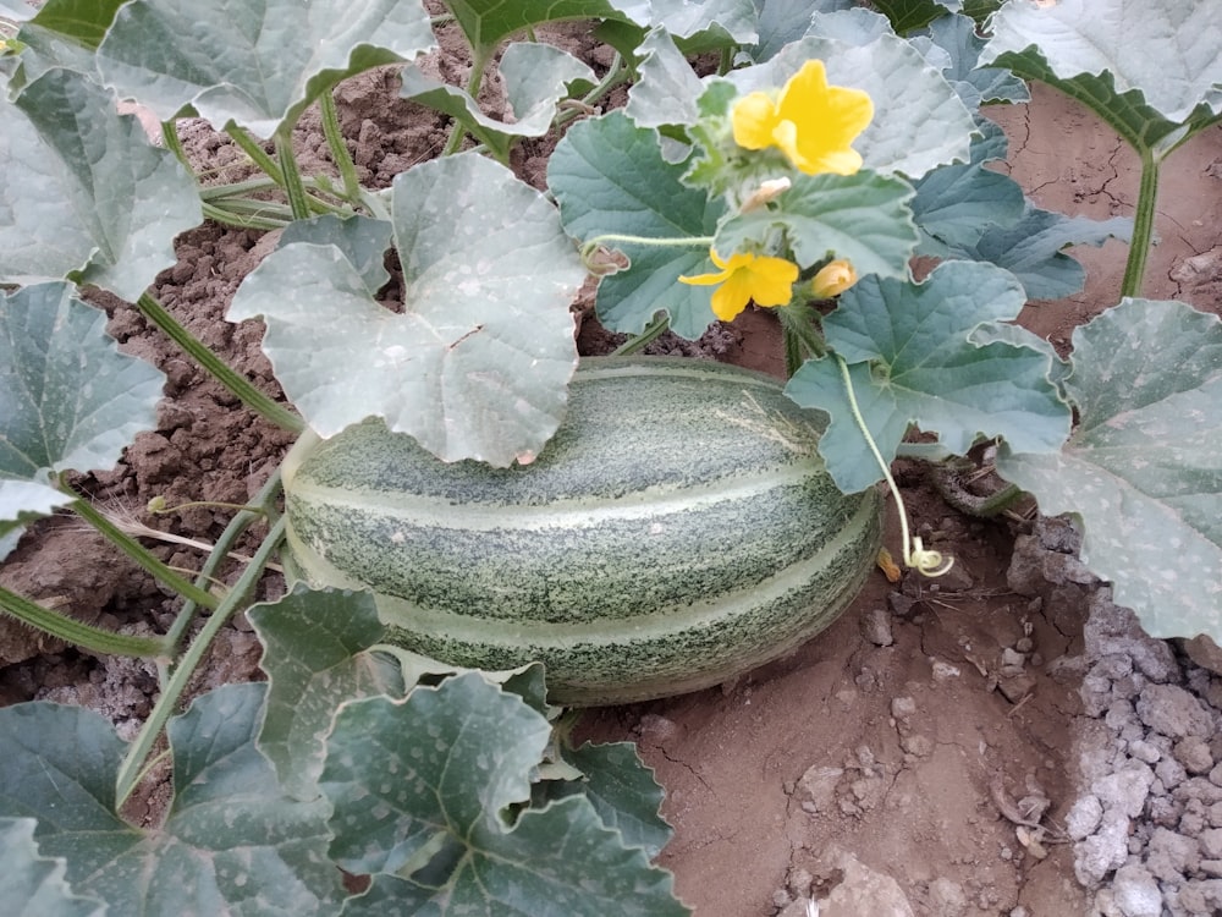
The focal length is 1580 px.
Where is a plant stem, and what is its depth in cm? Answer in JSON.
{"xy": [188, 670], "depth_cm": 65.6}
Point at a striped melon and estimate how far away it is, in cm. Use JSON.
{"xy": [596, 533], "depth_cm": 61.9}
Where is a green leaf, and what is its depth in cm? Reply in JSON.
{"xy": [446, 324], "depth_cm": 60.5}
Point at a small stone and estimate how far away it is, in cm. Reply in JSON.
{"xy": [1173, 712], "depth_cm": 64.7}
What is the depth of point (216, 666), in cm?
72.3
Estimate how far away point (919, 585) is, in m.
0.74
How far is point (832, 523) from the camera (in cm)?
64.4
